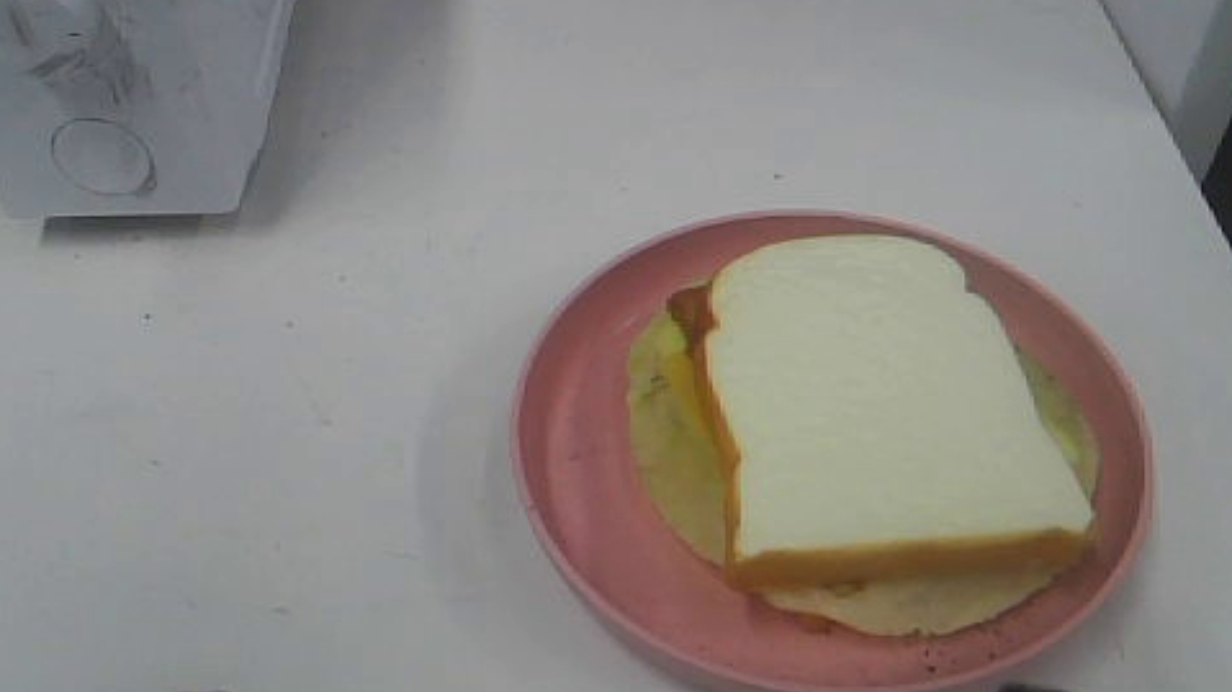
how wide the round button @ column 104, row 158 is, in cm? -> I'd estimate 3.6 centimeters.
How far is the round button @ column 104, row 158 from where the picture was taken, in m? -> 0.491 meters from the camera.
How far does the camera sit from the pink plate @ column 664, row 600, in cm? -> Somewhere near 41.1 centimeters.
